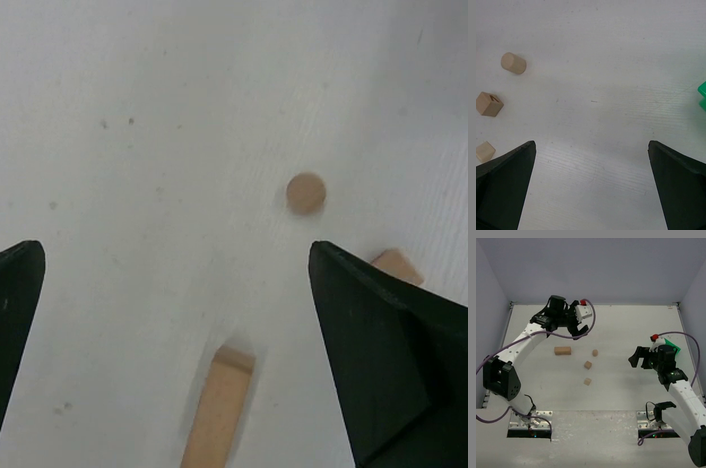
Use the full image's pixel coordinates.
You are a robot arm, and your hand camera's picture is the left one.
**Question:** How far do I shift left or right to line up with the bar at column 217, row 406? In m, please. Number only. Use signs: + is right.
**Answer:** 0.024

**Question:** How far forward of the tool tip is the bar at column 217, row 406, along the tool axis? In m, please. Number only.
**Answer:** 0.019

